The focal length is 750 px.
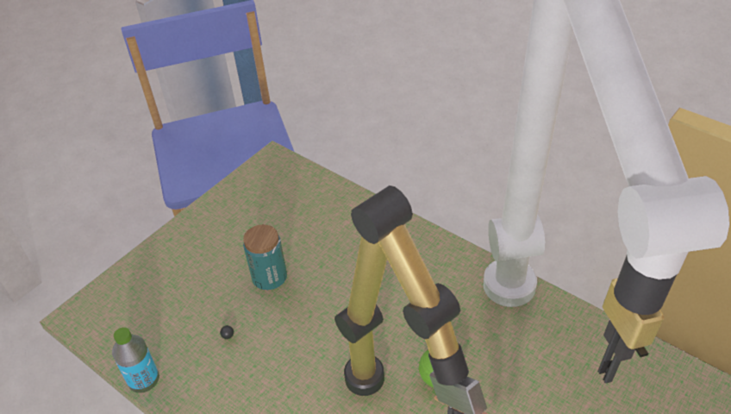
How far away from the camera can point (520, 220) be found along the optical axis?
4.573 ft

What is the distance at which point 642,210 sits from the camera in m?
0.827

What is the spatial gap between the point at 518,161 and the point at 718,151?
85.1cm

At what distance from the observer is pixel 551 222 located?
110.09 inches

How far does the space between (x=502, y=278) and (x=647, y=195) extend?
2.376ft

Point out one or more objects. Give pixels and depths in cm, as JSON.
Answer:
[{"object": "bottle", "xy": [134, 360], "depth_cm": 138.8}, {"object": "jar", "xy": [265, 257], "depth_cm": 154.0}]

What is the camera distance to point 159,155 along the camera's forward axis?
2.476 metres

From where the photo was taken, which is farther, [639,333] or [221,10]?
[221,10]

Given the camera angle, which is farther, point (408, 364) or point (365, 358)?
point (408, 364)

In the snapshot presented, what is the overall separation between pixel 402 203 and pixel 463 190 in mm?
1948

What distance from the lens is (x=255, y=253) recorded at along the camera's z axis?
5.035 ft

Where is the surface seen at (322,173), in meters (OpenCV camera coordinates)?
(-0.107, -0.083, 1.874)

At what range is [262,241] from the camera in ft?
5.057

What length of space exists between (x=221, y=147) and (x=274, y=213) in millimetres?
782

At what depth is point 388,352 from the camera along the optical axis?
1.494 meters

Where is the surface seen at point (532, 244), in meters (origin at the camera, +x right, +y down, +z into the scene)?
(0.321, 0.072, 1.444)

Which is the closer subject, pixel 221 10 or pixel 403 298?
pixel 403 298

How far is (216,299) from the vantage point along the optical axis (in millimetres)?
1610
